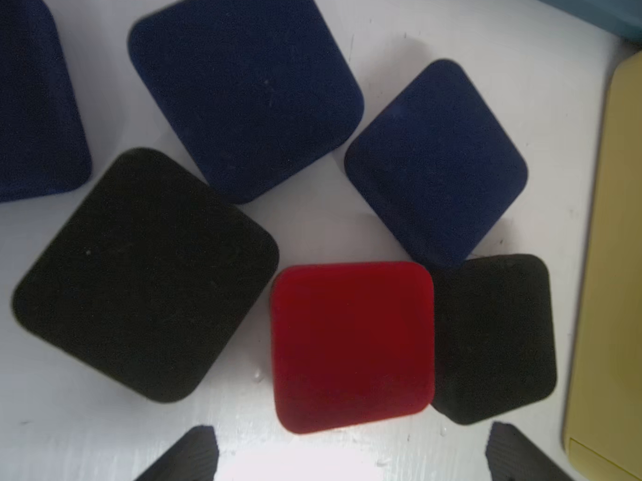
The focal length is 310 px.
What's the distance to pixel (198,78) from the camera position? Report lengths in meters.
About 0.108 meters
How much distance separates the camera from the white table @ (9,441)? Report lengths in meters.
About 0.107 meters
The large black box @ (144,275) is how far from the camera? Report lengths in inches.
About 4.0 inches
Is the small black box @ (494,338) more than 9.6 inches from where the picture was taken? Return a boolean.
False
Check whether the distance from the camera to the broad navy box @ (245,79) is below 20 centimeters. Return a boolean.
True
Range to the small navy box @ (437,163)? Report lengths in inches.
About 5.0 inches
